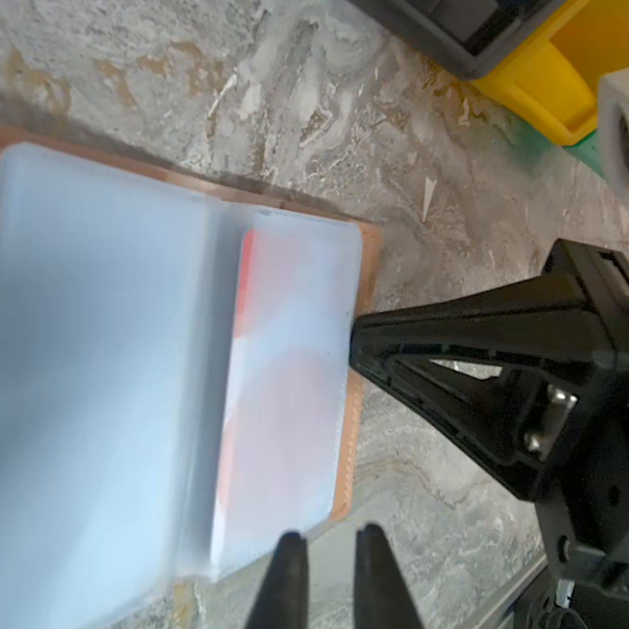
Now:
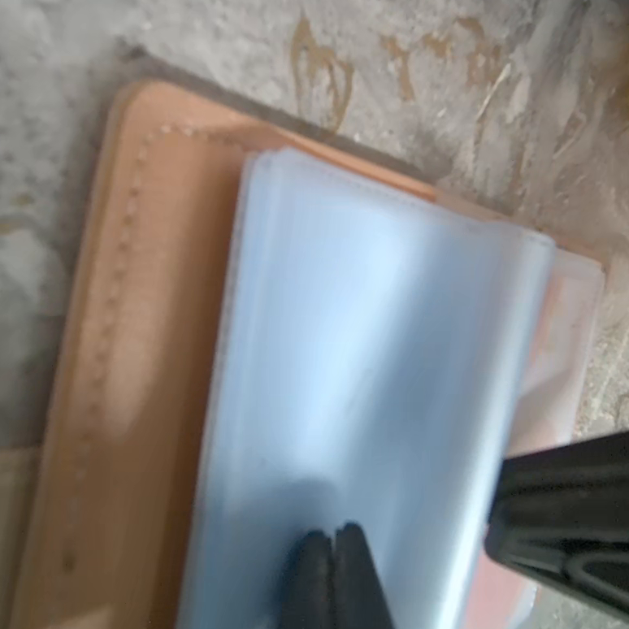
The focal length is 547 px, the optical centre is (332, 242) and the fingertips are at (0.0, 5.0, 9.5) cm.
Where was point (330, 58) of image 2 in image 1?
[45, 77]
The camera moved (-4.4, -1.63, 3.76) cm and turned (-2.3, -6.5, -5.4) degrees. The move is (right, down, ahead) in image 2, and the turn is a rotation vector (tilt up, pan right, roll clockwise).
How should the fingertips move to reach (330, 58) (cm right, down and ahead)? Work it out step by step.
In image 1: (45, 77)
Lens distortion: small
Without the rotation = (45, 77) rotated by (2.3, 6.5, 5.4) degrees = (134, 39)
Parallax in x = 134 - 330 = -196 px
Pixels from centre = 134 - 332 = -198 px
Depth = (focal length · move right - pixels from centre · move ahead) / parallax = (547 · (-4.4) - (-198) · 3.76) / (-196) = (-2406.8 - (-744.48)) / (-196) = -1662.32 / (-196) = 8.5 cm
Right of the camera ≈ 0.0 cm
Down from the camera ≈ -2.7 cm
Offset = (right, down, depth) - fingertips = (0.0, -2.7, 8.5) - (0.0, 5.0, 9.5) = (0.0, -7.7, -1.0) cm
Between the fingers? no
